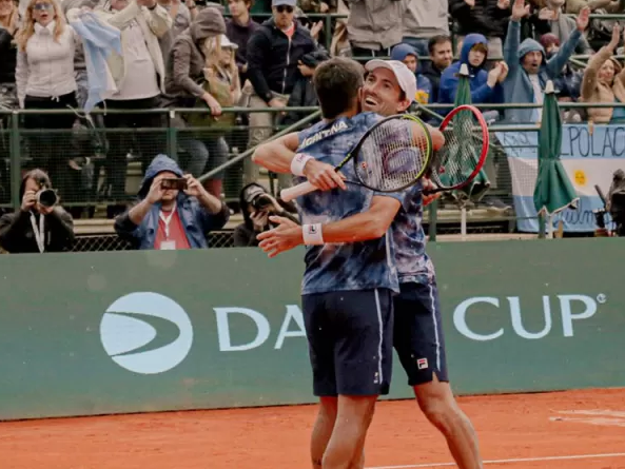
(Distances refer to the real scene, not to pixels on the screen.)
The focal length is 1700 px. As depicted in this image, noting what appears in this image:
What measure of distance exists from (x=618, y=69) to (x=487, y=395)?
5.05 metres

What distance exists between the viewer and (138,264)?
1534cm

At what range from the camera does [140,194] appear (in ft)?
53.8

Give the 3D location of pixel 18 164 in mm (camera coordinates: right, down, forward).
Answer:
(-2859, -678, 16755)

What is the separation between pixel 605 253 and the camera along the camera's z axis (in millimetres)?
16767

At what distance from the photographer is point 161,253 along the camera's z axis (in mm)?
15409

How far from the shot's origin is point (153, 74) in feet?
58.5

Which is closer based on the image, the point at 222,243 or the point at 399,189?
the point at 399,189

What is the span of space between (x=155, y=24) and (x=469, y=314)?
15.4 ft

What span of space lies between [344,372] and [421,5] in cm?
1328

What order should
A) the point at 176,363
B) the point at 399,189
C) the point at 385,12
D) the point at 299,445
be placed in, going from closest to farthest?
the point at 399,189, the point at 299,445, the point at 176,363, the point at 385,12

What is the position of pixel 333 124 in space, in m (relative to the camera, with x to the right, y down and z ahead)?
(0.09, -0.47, 7.38)

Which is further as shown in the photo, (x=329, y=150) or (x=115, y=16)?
(x=115, y=16)

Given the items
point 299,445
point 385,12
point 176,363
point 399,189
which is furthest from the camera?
point 385,12

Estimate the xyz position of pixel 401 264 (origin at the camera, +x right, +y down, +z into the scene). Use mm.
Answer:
(395, 132, 7604)

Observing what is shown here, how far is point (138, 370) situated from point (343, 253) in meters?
8.13

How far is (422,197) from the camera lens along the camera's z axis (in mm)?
7734

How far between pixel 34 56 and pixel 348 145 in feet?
35.3

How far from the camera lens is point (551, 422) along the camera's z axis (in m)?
13.7

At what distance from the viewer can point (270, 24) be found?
18.6m

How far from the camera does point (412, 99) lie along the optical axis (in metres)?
7.67

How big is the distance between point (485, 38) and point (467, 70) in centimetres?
191

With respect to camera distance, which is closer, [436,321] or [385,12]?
[436,321]
